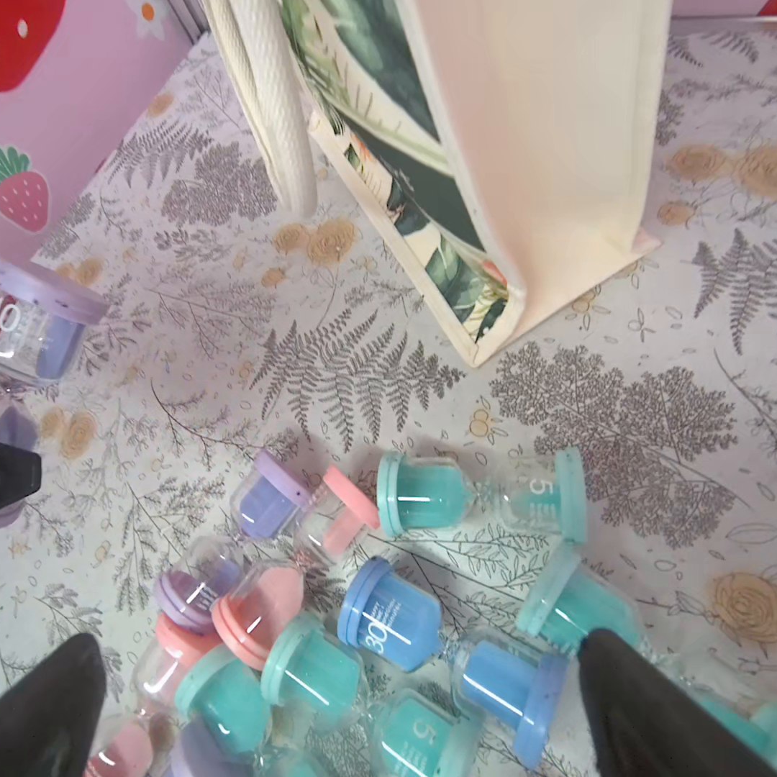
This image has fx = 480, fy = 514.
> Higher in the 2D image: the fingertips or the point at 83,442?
In the 2D image, the point at 83,442 appears higher than the fingertips.
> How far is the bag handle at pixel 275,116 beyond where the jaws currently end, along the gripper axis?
About 166 millimetres, forward only.
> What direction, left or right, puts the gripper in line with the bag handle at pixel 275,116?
Hmm, left.
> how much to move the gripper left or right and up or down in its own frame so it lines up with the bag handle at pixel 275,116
Move the gripper 28 millimetres to the left and 93 millimetres up.
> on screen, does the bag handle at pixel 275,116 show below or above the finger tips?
The bag handle at pixel 275,116 appears above the finger tips in the image.
